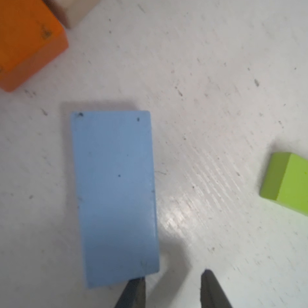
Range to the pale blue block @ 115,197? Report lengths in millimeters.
80 millimeters
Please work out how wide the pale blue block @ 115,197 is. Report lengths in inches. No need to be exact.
1 inch
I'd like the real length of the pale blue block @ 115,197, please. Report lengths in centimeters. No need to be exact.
6 centimeters
